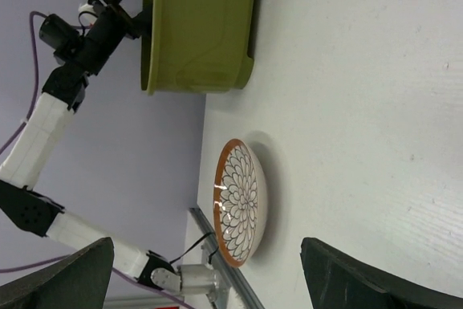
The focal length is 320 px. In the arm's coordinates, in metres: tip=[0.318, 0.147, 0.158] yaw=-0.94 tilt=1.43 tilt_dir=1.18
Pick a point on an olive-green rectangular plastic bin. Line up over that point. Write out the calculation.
Olive-green rectangular plastic bin: pixel (190, 40)
Going straight down, the gripper lands: right of the image
Offset right in the image ≈ -0.260 m
Offset up in the image ≈ 0.297 m
Image right, in the arm's axes = (cos(yaw), sin(yaw)) = (cos(-0.94), sin(-0.94)) = (0.590, -0.808)
Image up, in the arm's axes = (-sin(yaw), cos(yaw)) = (0.808, 0.590)
Move = offset right · image right + offset up · image up = -0.260 · (0.590, -0.808) + 0.297 · (0.808, 0.590) = (0.087, 0.385) m
Goal = tip + move = (0.318, 0.147) + (0.087, 0.385) = (0.405, 0.532) m
Distance to move = √(0.087² + 0.385²) = 0.395 m
Lined up before the move (within 0.02 m)? 0.395 ≥ 0.02, so no
